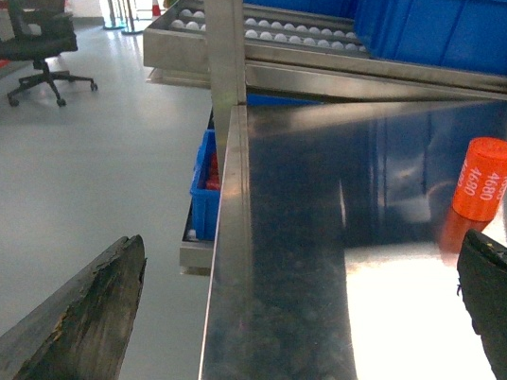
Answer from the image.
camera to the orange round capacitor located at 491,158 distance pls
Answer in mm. 384 mm
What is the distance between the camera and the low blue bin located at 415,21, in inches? 30.1 in
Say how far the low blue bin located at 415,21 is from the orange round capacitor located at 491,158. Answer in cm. 47.8 cm
